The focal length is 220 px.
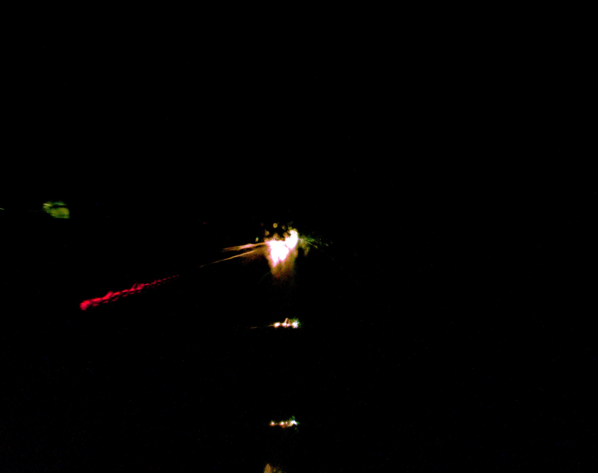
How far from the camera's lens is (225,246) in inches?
726

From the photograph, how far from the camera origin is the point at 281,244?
33.6 metres

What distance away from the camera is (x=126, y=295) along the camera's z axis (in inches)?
112

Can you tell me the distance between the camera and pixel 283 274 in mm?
8981

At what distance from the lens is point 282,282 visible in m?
7.64

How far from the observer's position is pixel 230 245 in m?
19.9

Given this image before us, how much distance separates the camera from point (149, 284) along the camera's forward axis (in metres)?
3.29

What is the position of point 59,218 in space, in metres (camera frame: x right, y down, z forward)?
(-7.12, -0.48, 6.54)

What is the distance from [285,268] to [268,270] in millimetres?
851

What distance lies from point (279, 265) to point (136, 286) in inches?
353

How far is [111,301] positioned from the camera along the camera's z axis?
263cm

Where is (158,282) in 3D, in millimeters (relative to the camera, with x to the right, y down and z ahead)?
(-2241, 718, 3465)

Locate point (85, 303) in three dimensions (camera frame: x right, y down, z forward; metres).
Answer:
(-2.28, 0.70, 2.34)

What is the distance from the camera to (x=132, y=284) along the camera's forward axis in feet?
9.91
